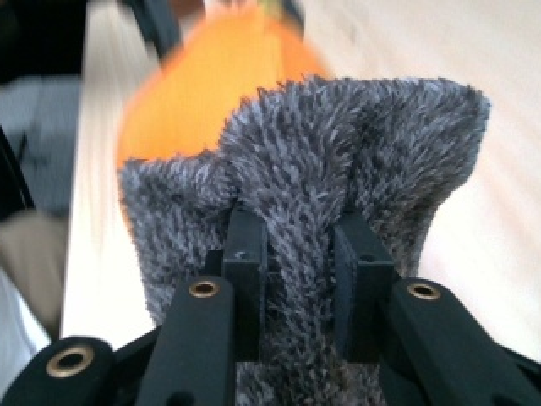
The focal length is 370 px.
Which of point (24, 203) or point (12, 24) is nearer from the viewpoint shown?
point (12, 24)

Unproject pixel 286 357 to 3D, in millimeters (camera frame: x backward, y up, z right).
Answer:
(-89, -38, 4)

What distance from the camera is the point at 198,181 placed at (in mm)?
89

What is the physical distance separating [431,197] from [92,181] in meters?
0.230

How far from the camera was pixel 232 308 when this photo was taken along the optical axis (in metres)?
0.064

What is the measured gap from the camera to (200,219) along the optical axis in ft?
0.303

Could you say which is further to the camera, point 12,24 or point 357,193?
point 12,24

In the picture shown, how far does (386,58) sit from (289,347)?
311 mm

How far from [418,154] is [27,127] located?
5.304ft

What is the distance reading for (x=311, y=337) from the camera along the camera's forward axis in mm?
88

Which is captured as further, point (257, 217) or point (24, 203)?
point (24, 203)

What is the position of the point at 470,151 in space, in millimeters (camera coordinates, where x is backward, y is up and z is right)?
(-94, 13, 50)

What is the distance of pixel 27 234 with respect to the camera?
314 millimetres

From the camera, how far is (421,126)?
0.088 m

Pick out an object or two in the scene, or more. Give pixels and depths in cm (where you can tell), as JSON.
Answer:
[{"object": "orange plush", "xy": [210, 83]}, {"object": "sleeve", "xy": [311, 195], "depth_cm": 8.5}]

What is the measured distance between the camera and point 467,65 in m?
0.321

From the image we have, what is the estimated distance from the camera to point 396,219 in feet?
0.325

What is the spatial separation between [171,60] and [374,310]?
0.138m
